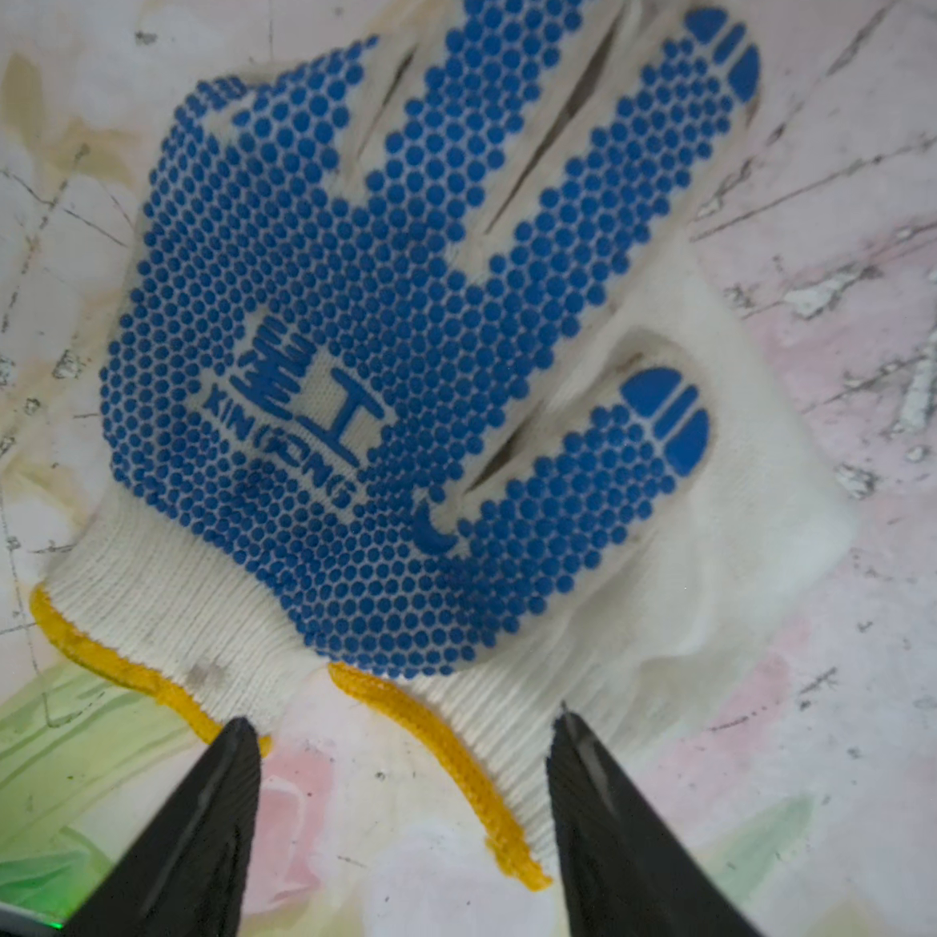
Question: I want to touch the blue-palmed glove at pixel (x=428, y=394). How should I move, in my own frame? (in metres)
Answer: Looks like 0.005 m right, 0.044 m up and 0.046 m forward.

